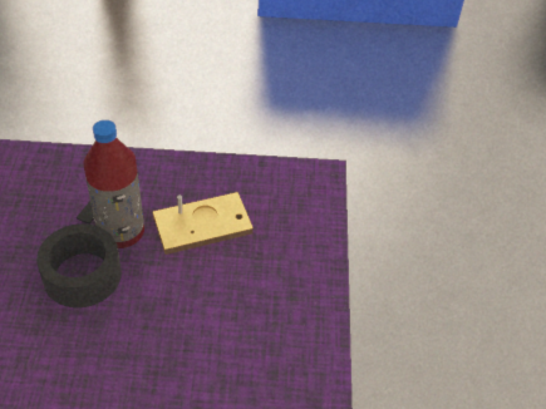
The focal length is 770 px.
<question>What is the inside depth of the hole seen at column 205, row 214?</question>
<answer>0.5 cm</answer>
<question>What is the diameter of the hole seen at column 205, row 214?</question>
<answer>3.7 cm</answer>
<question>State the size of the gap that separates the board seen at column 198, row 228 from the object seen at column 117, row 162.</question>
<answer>1.6 cm</answer>
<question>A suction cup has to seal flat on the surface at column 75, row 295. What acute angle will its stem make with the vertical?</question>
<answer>90°</answer>
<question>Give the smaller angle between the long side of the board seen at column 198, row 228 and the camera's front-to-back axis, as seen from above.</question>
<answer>68°</answer>
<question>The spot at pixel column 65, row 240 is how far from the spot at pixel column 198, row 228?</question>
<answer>19.0 cm</answer>
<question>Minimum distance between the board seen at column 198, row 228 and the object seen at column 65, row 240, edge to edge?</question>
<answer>6.5 cm</answer>
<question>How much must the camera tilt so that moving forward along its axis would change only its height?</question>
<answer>41°</answer>
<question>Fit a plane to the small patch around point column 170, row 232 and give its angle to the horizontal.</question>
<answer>0°</answer>
